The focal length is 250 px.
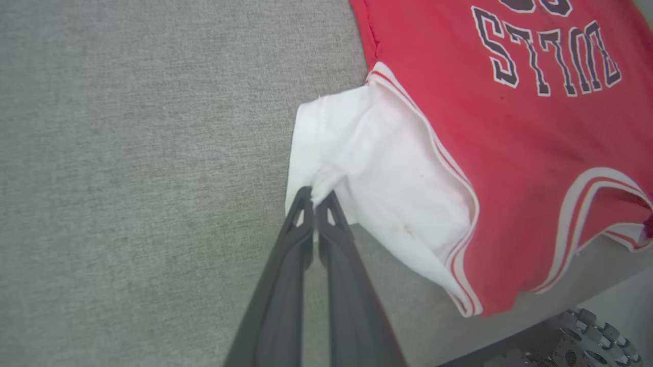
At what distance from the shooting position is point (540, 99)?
183 mm

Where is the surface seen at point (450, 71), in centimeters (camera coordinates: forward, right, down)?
(16.9, 8.6, -7.2)

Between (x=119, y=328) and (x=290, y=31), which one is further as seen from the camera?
(x=290, y=31)

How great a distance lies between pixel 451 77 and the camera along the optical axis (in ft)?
0.55

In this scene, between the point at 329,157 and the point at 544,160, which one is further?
the point at 544,160

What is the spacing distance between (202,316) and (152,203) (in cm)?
6.4

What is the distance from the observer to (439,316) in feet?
0.50

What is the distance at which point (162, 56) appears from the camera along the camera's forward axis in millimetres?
141

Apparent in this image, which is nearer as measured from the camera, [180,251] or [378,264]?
[180,251]

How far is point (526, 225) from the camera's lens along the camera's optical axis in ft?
0.52

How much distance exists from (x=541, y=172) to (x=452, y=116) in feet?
0.25

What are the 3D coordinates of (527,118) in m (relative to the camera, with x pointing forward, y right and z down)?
(0.176, 0.147, -0.042)

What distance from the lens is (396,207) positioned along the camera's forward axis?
14.5 cm

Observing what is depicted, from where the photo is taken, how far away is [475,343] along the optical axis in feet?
0.52

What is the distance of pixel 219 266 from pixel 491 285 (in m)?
0.16

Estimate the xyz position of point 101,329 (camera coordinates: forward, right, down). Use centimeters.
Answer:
(11.5, -11.0, 7.6)

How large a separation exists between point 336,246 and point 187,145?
4.19 inches

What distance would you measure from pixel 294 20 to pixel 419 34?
3.42 inches

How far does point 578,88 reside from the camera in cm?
19.6

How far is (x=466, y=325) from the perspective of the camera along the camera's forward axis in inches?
6.14

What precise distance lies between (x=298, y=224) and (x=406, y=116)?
10.4cm
